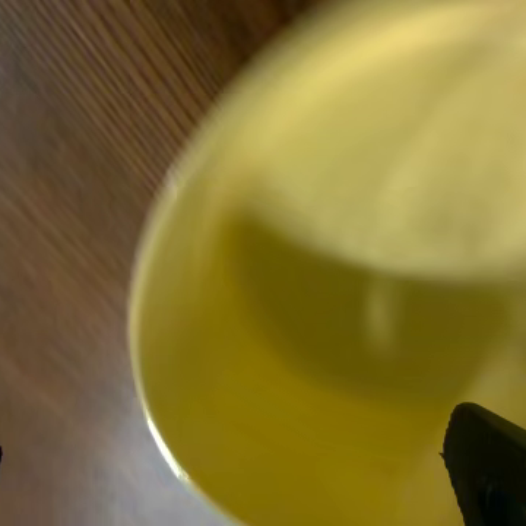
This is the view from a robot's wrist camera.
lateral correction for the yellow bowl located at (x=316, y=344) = right
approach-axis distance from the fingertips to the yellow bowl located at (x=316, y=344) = 0.034 metres
